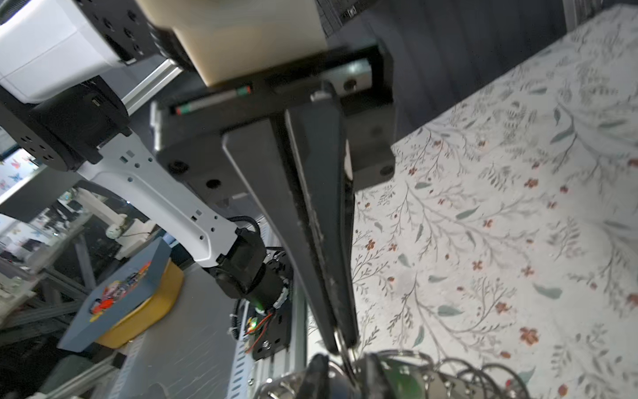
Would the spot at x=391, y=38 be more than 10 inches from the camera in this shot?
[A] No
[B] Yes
[B] Yes

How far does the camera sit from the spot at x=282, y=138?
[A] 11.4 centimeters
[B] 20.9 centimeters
[A] 11.4 centimeters

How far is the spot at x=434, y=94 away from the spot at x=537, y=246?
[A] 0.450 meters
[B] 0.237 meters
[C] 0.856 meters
[A] 0.450 meters

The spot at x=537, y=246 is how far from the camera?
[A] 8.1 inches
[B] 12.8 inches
[B] 12.8 inches

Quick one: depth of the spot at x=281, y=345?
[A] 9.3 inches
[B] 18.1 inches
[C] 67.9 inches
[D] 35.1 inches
[B] 18.1 inches

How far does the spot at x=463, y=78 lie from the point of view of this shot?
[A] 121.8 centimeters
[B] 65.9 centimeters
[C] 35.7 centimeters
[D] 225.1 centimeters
[B] 65.9 centimeters

